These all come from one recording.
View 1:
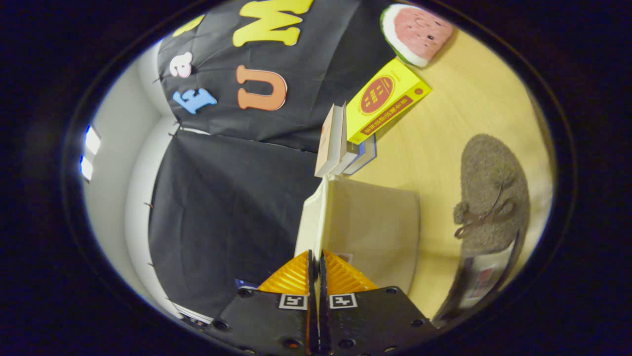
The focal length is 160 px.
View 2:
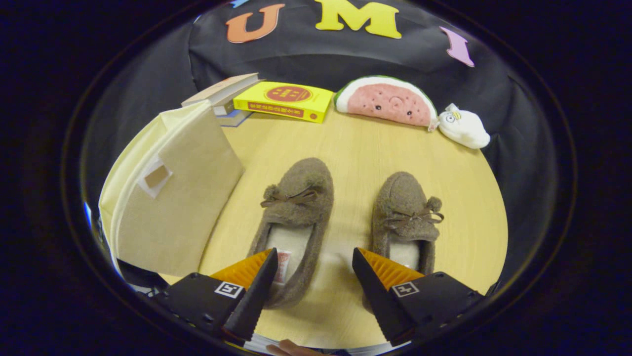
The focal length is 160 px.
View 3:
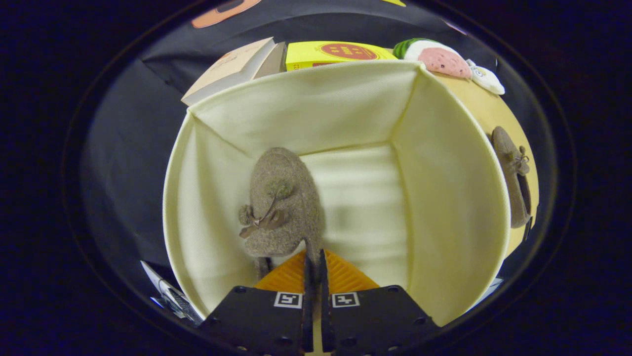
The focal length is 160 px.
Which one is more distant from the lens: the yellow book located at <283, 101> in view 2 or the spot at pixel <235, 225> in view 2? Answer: yellow book located at <283, 101> in view 2
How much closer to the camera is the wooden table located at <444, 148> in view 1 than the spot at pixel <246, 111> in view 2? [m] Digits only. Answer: 0.196
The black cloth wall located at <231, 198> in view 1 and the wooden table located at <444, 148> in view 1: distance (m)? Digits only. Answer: 1.201
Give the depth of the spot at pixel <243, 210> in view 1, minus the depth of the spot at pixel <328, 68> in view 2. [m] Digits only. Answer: 0.505
